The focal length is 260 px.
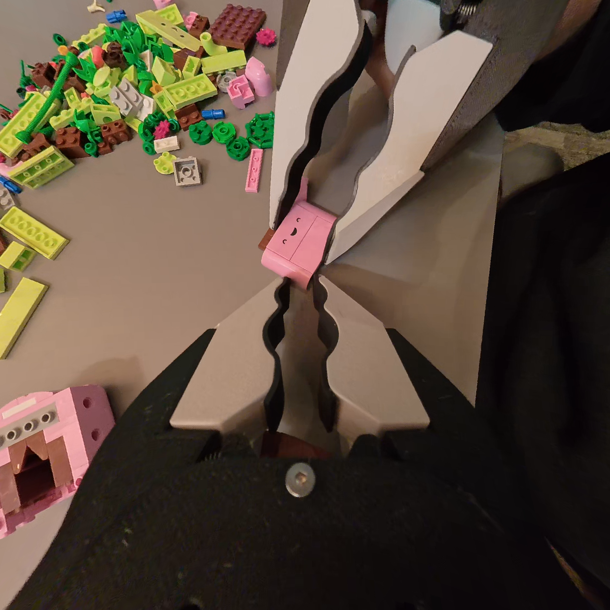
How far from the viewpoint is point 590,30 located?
0.424 feet

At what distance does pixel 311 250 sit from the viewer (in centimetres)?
14.8

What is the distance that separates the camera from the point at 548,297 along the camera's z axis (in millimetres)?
151

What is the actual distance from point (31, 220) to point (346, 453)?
0.800ft

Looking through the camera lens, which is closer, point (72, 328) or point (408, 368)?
point (408, 368)

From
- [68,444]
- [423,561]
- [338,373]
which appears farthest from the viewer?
[68,444]

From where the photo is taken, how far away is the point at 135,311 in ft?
0.51

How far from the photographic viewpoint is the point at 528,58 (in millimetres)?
84

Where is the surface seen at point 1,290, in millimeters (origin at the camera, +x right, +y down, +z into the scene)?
(-187, -9, 157)

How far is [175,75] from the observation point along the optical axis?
180 mm

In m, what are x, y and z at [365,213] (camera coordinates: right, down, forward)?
(0.029, -0.044, 0.122)

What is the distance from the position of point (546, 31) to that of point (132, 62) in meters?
0.23

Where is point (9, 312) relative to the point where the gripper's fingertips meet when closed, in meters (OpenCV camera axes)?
(-0.177, 0.019, 0.001)

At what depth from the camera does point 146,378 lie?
0.479 feet

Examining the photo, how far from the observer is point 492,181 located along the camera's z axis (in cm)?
16.5

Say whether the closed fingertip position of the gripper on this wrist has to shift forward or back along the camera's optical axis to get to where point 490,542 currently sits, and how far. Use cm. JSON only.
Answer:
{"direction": "back", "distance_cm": 11.0}

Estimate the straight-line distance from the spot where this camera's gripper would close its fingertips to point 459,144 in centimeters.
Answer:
14.1

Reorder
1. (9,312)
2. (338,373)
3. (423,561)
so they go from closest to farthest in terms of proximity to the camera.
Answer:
(423,561)
(338,373)
(9,312)

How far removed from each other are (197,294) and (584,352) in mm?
210

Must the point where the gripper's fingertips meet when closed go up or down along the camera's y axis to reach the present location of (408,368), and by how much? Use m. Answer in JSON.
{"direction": "down", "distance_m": 0.034}

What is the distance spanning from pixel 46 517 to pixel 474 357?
241mm

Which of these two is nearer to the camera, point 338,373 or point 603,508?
point 338,373

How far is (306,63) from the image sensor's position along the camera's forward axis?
0.356ft

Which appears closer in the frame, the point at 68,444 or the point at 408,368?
the point at 408,368

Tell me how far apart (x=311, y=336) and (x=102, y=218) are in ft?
0.52

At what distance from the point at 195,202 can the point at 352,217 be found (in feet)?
0.36

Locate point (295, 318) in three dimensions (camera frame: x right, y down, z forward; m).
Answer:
(-0.006, 0.008, 0.151)
